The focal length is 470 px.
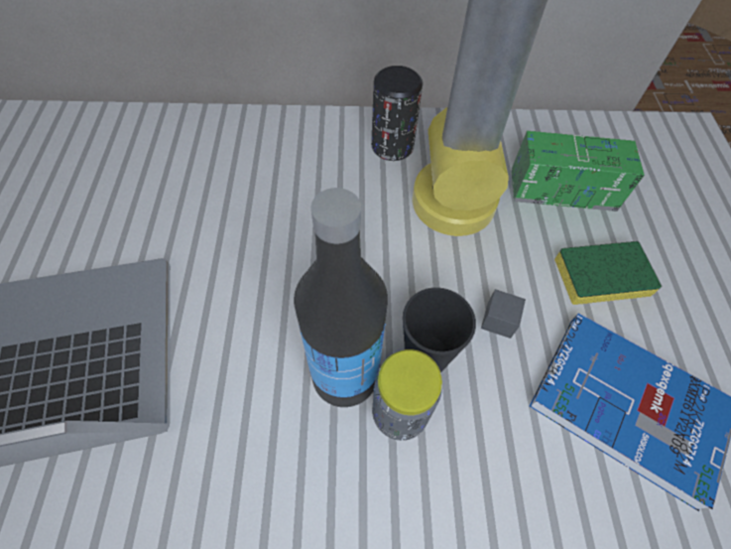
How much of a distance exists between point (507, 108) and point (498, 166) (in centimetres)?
6.6

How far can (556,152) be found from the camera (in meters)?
0.622

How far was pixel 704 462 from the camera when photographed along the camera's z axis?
476 millimetres

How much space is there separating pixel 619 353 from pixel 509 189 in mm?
277

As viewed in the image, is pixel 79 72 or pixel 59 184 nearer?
pixel 59 184

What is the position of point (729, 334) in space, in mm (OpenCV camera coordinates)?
(452, 74, 574)

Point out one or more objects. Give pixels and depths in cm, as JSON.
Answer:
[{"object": "bottle", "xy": [340, 304], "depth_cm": 34.0}, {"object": "sponge", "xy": [606, 272], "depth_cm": 58.6}, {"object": "block", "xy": [503, 314], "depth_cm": 54.1}, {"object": "can", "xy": [395, 111], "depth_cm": 62.9}]

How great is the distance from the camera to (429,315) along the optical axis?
527 millimetres

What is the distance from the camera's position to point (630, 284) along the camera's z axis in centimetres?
57.8

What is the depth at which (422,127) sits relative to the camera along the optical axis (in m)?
0.752

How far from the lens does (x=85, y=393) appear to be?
51.3 centimetres

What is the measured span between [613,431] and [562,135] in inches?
15.16

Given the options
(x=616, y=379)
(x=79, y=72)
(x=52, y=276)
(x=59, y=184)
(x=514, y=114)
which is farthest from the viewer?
(x=79, y=72)

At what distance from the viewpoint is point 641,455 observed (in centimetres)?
47.8

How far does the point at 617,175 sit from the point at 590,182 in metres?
0.033

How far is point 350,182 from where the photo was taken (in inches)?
27.15

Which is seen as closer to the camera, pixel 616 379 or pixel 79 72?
pixel 616 379

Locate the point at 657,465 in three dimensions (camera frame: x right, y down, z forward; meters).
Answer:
(0.297, 0.194, 0.474)
